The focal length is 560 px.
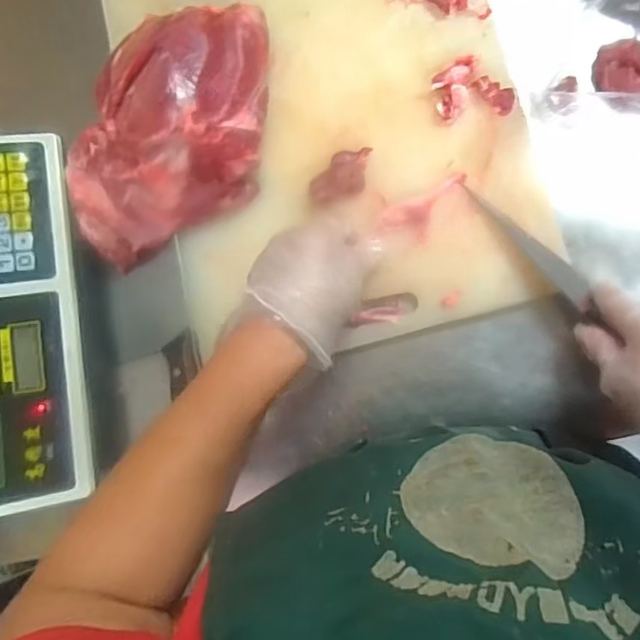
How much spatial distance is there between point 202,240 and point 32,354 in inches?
7.20

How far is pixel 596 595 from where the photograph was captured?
0.23 metres

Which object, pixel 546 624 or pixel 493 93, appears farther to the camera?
pixel 493 93

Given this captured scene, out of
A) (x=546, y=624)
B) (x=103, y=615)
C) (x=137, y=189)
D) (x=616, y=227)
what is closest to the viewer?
(x=546, y=624)

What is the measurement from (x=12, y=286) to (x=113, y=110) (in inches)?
7.32

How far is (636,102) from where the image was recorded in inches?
16.20

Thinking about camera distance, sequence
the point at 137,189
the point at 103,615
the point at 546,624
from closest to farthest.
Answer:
the point at 546,624 < the point at 103,615 < the point at 137,189

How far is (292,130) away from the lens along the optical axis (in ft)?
1.63

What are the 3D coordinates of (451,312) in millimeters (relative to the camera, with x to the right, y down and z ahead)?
(111, -7, 459)

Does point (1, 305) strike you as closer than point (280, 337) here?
No

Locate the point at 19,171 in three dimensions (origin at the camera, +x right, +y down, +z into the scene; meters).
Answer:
(-0.279, -0.142, 0.558)

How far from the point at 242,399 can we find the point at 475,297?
0.20 metres

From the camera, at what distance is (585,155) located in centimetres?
43.1

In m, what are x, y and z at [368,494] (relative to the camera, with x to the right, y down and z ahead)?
(0.024, 0.079, 0.265)

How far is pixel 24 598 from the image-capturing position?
338mm

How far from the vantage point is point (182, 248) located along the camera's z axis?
525mm

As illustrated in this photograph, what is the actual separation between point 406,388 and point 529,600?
284 mm

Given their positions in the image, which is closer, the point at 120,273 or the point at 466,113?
the point at 466,113

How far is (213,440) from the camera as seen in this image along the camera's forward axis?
36.3 centimetres

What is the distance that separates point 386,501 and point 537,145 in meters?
0.33

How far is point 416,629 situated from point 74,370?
1.414 feet

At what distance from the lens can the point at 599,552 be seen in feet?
0.77

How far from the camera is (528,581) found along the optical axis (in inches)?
8.31
